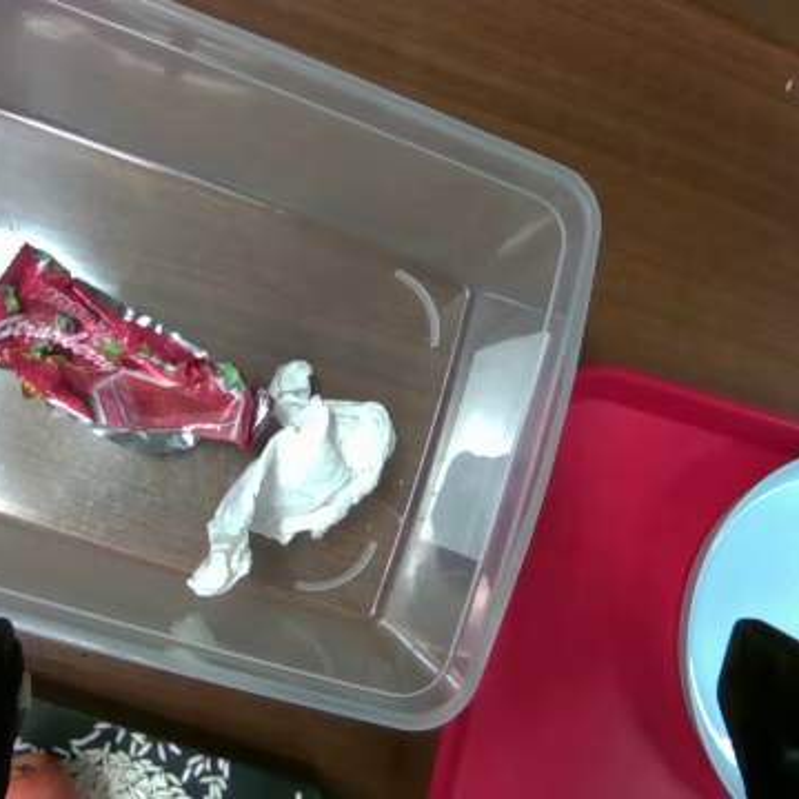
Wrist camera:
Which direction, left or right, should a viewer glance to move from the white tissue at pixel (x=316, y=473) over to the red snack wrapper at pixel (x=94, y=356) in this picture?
left

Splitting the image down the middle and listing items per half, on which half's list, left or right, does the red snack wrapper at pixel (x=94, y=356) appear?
left

